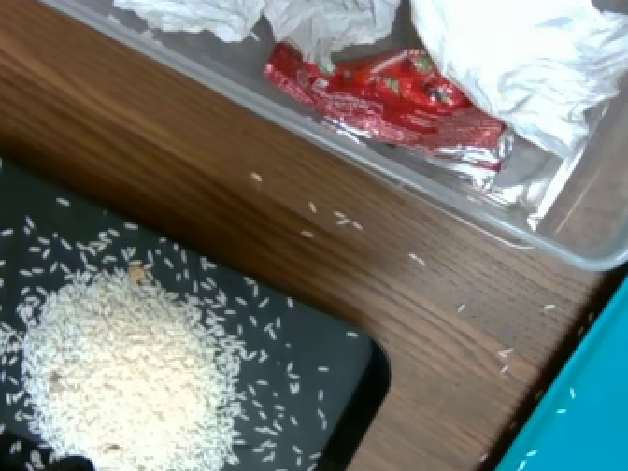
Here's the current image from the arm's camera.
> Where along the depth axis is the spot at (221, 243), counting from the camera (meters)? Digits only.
0.349
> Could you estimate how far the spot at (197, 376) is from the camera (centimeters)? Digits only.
35.7
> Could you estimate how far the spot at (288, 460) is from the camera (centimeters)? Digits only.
35.8
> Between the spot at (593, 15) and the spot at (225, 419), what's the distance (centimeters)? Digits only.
29.7
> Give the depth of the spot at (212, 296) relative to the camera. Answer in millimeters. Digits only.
350
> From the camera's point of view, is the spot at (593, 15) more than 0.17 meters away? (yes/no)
Yes
